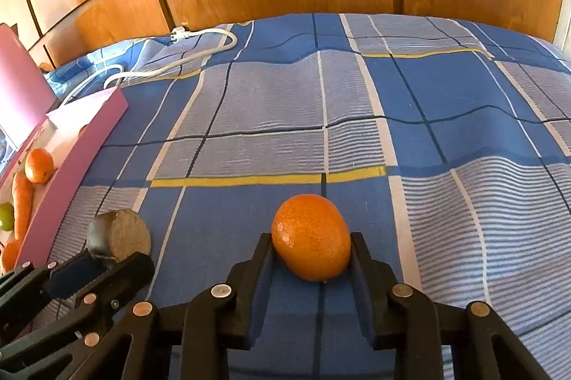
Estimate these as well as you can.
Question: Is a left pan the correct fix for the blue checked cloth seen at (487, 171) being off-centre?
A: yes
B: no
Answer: B

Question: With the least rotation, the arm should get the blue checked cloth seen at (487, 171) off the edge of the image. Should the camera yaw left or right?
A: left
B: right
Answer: A

